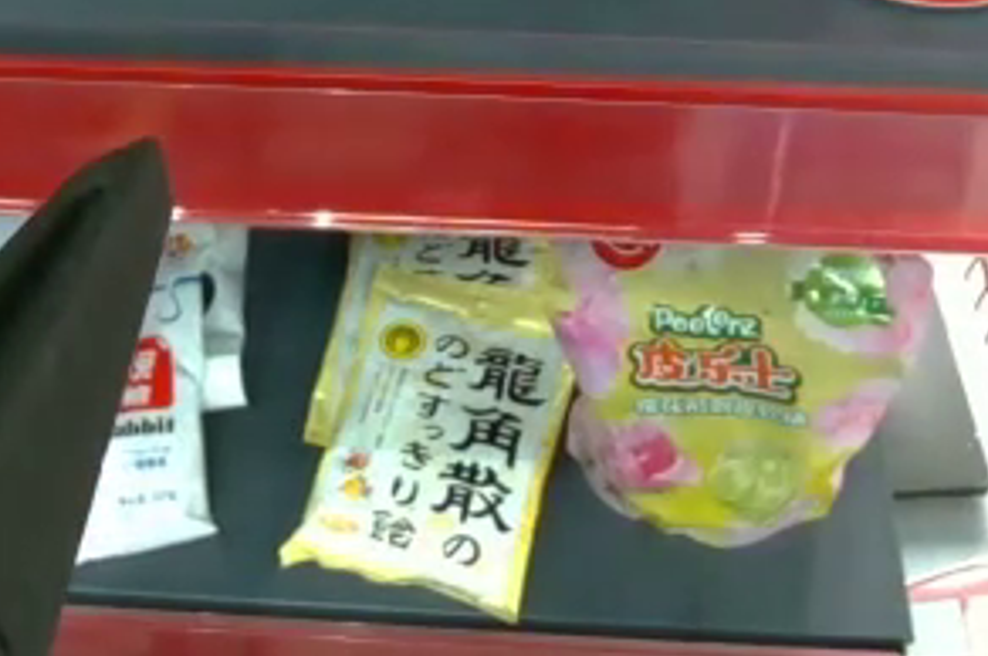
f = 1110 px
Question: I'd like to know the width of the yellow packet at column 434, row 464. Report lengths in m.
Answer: 0.118 meters

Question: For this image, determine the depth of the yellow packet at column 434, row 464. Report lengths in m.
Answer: 0.611 meters

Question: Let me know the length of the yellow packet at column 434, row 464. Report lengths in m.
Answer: 0.175 meters

